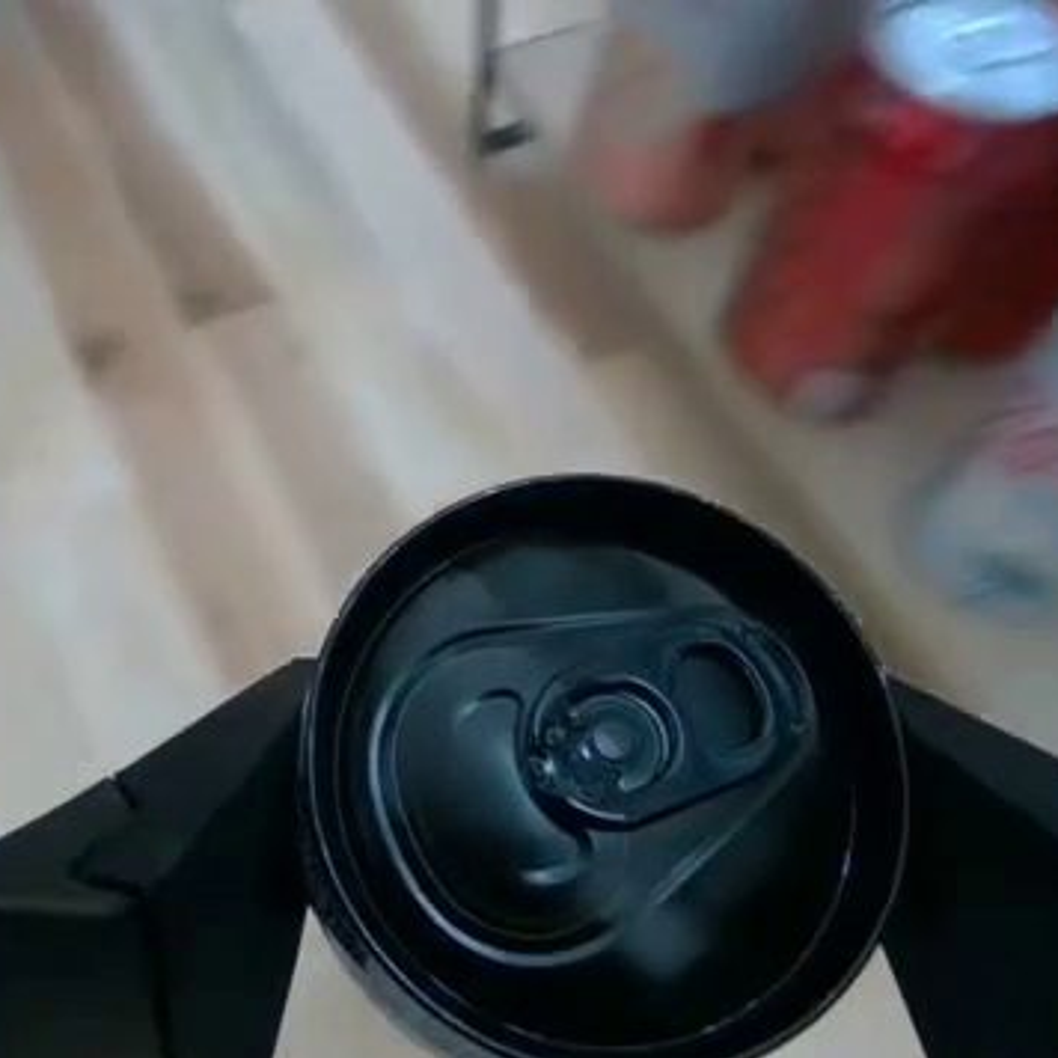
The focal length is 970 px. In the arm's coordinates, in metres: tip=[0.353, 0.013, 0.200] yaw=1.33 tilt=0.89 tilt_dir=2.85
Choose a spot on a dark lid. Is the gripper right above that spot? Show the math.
Dark lid: pixel (595, 768)
Spot straight below the gripper: (585, 704)
Offset right in the picture ≈ -0.001 m
Offset up in the picture ≈ -0.012 m
Picture right, in the arm's axes = (cos(yaw), sin(yaw)) = (cos(1.33), sin(1.33)) = (0.238, 0.971)
Picture up, in the arm's axes = (-sin(yaw), cos(yaw)) = (-0.971, 0.238)
Move = offset right · picture right + offset up · picture up = -0.001 · (0.238, 0.971) + (-0.012) · (-0.971, 0.238) = (0.011, -0.004) m
Target = tip + move = (0.353, 0.013) + (0.011, -0.004) = (0.364, 0.009) m
Length of the move = √(0.011² + (-0.004)²) = 0.012 m
Lined up (within 0.02 m)? 0.012 < 0.02, so yes
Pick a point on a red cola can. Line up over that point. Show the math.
Red cola can: pixel (940, 114)
Spot straight below the gripper: (585, 704)
Offset right in the picture ≈ 0.098 m
Offset up in the picture ≈ 0.165 m
Picture right, in the arm's axes = (cos(yaw), sin(yaw)) = (cos(1.33), sin(1.33)) = (0.238, 0.971)
Picture up, in the arm's axes = (-sin(yaw), cos(yaw)) = (-0.971, 0.238)
Move = offset right · picture right + offset up · picture up = 0.098 · (0.238, 0.971) + 0.165 · (-0.971, 0.238) = (-0.137, 0.134) m
Target = tip + move = (0.353, 0.013) + (-0.137, 0.134) = (0.216, 0.147) m
Length of the move = √((-0.137)² + 0.134²) = 0.192 m
Lined up before the move (within 0.02 m)? 0.192 ≥ 0.02, so no
